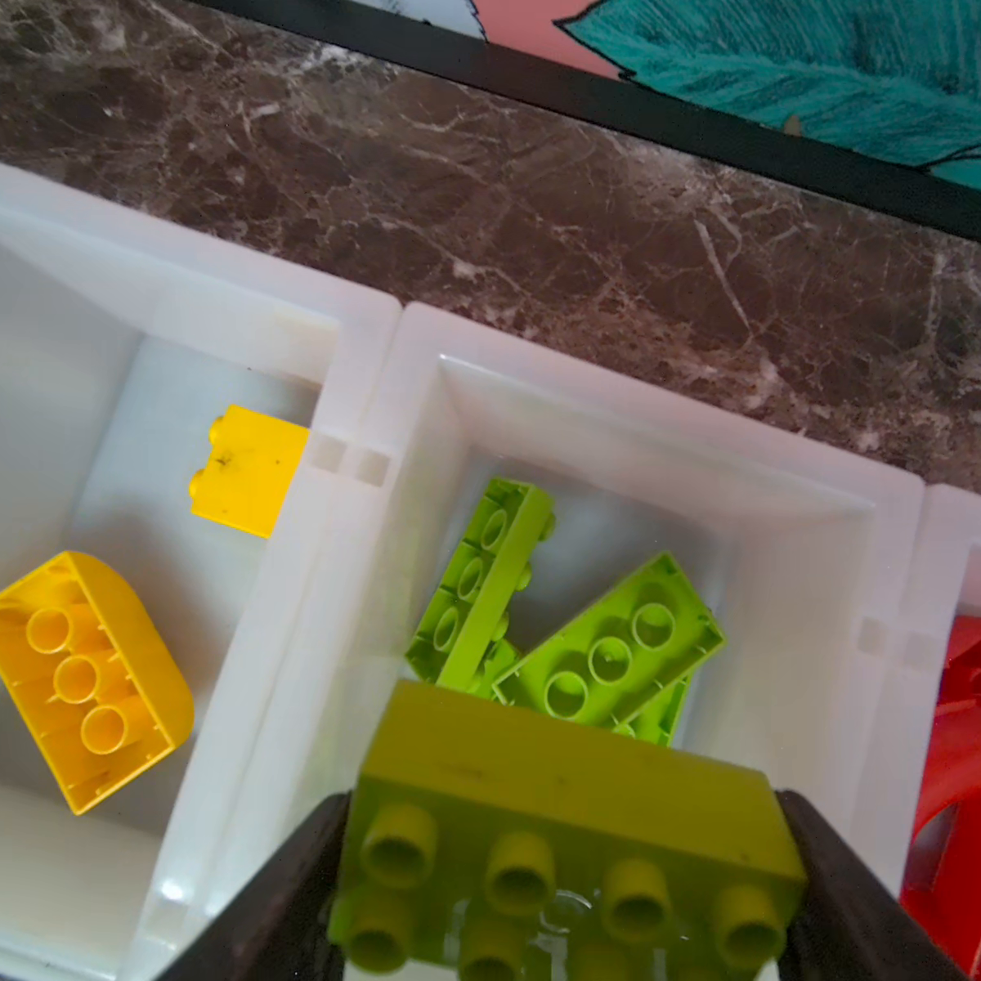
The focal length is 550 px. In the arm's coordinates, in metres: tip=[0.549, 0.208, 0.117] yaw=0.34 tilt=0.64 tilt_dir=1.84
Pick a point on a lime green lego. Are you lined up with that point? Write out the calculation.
Lime green lego: pixel (567, 790)
Spot straight below the gripper: (558, 818)
Error right in the picture ~ 0.000 m
Error up in the picture ~ 0.012 m
Picture right, in the arm's axes = (cos(yaw), sin(yaw)) = (cos(0.34), sin(0.34)) = (0.943, 0.333)
Picture up, in the arm's axes = (-sin(yaw), cos(yaw)) = (-0.333, 0.943)
Move = error right * picture right + error up * picture up = 0.000 * (0.943, 0.333) + 0.012 * (-0.333, 0.943) = (-0.004, 0.011) m
Goal = tip + move = (0.549, 0.208) + (-0.004, 0.011) = (0.545, 0.219) m
Length of the move = sqrt((-0.004)**2 + 0.011**2) = 0.012 m
Lined up (within 0.02 m)? 0.012 < 0.02, so yes
